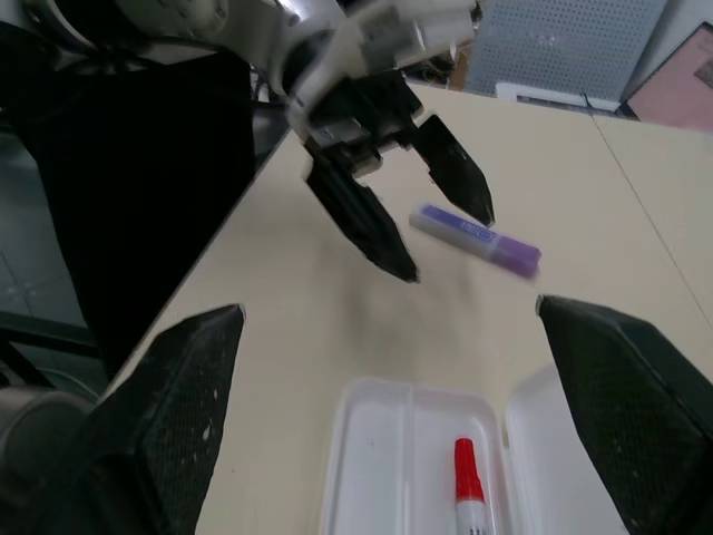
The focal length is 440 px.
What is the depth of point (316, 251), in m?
0.341
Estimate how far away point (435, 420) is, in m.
0.243
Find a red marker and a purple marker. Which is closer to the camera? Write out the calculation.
Red marker: at (471, 509), depth ≈ 21.0 cm
Purple marker: at (518, 256), depth ≈ 34.5 cm
Depths: 21.0 < 34.5
Answer: red marker
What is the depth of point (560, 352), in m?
0.094
